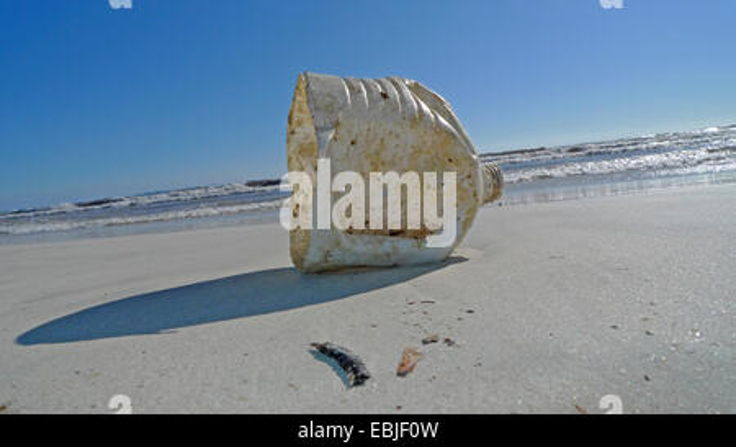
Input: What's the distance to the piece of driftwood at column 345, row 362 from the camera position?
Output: 28.4 centimetres
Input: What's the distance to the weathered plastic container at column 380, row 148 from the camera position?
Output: 44.9 centimetres
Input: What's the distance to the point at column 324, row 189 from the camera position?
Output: 42.2 centimetres
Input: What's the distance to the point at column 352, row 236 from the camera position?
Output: 44.8 centimetres
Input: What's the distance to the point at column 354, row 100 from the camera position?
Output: 43.3 centimetres
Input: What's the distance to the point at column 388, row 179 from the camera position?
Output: 45.8 centimetres
